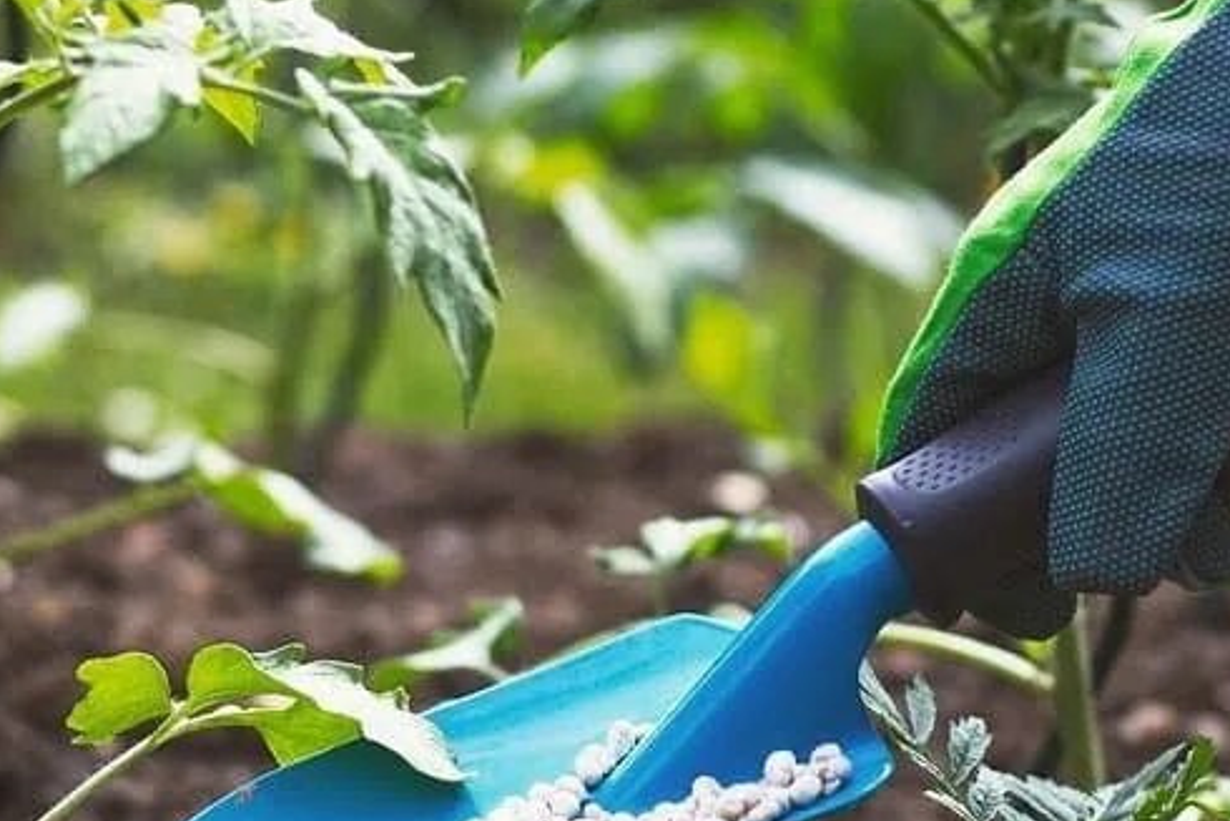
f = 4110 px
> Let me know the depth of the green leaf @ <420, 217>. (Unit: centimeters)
68.7
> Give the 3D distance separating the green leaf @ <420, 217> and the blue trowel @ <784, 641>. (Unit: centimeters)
11.8
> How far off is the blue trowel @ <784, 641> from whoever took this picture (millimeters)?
755
